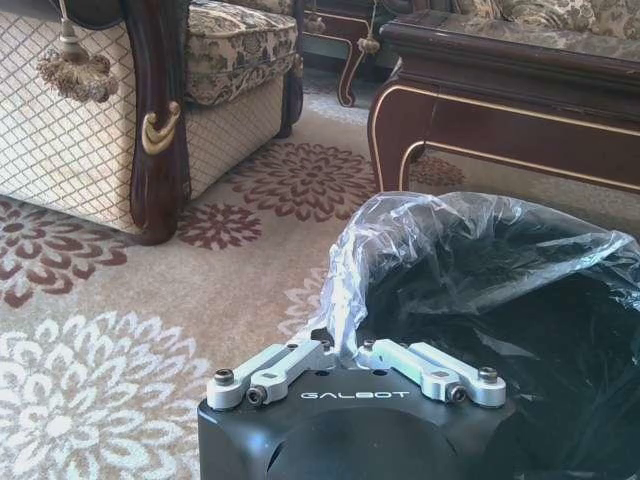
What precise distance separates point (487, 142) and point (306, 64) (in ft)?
7.47

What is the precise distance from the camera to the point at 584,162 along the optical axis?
71.1 centimetres

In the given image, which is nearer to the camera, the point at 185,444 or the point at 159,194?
the point at 185,444

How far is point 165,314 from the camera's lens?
0.74 meters

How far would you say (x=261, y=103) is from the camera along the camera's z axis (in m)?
1.23

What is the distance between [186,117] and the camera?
34.36 inches

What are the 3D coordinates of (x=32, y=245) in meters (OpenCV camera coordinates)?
(-0.629, -0.001, 0.850)

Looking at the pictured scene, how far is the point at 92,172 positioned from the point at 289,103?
0.85m

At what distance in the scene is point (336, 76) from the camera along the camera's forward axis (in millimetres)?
2575

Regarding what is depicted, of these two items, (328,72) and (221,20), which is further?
(328,72)

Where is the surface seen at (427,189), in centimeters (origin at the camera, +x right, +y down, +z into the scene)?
(35.6, -18.8, 131.8)

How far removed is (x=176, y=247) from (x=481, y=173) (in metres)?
1.15

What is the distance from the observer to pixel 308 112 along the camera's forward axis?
6.143 feet

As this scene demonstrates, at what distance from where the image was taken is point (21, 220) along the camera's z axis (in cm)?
91.7

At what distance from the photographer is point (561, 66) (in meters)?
0.62

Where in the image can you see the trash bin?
(481, 300)

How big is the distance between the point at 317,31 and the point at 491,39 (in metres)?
1.11

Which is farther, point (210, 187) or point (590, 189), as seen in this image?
point (590, 189)
